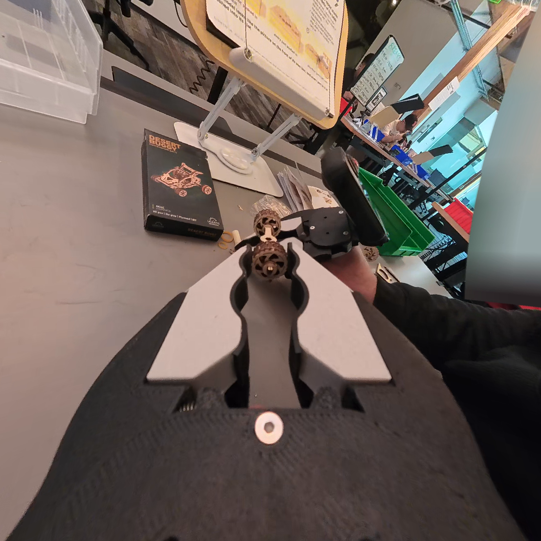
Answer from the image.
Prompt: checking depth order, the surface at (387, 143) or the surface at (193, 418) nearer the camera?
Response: the surface at (193, 418)

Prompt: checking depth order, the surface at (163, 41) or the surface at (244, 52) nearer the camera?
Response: the surface at (244, 52)

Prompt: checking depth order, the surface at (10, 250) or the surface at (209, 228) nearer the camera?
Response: the surface at (10, 250)

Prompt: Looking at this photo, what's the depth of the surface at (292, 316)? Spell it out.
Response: thirty-one centimetres

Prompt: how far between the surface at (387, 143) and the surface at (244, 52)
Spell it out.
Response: three hundred forty-two centimetres

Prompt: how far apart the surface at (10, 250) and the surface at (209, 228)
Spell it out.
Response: eighteen centimetres

